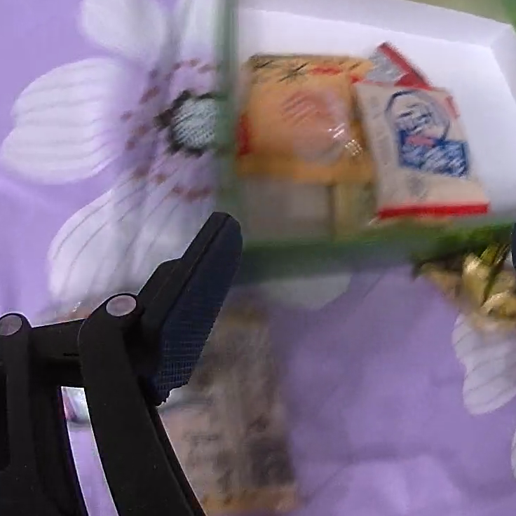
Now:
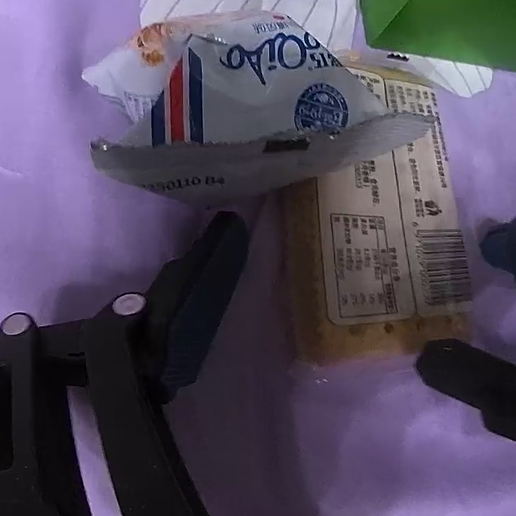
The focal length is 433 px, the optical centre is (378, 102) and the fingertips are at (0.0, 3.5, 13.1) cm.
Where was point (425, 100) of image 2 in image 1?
[257, 343]
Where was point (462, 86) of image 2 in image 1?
[314, 299]
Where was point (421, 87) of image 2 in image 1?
[257, 326]
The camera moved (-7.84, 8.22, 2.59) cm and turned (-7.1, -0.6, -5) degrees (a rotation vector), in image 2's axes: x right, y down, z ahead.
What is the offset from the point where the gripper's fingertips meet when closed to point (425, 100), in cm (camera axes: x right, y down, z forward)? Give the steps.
In image 1: (257, 343)
Lens distortion: too large to triangulate
Depth by eye ≈ 15.9 cm
Right of the camera = (x - centre x) * depth / focal length = (425 - 378) * 15.9 / 433 = 1.7 cm
Down from the camera = (y - centre y) * depth / focal length = (100 - 102) * 15.9 / 433 = -0.1 cm
Offset = (right, down, depth) - fingertips = (1.7, -0.1, 15.9) - (0.0, 3.5, 13.1) = (1.7, -3.6, 2.8) cm
If I closed now, would that point be between the fingertips? no
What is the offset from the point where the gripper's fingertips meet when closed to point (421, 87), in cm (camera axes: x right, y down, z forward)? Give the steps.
In image 1: (257, 326)
Lens distortion: too large to triangulate
Depth by eye ≈ 16.2 cm
Right of the camera = (x - centre x) * depth / focal length = (421 - 378) * 16.2 / 433 = 1.6 cm
Down from the camera = (y - centre y) * depth / focal length = (87 - 102) * 16.2 / 433 = -0.6 cm
Offset = (right, down, depth) - fingertips = (1.6, -0.6, 16.2) - (0.0, 3.5, 13.1) = (1.6, -4.1, 3.1) cm
If I closed now, would that point be between the fingertips? no
